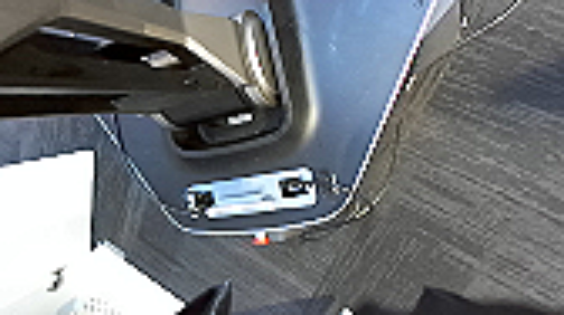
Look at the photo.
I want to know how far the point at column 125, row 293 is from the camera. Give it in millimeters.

Roughly 963 millimeters.

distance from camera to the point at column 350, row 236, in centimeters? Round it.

Roughly 70 centimeters.

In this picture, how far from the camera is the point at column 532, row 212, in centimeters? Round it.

Roughly 56 centimeters.

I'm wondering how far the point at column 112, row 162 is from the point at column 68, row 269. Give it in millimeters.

Roughly 389 millimeters.

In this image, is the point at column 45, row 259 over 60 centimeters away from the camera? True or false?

True.

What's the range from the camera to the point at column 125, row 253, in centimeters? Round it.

Roughly 100 centimeters.

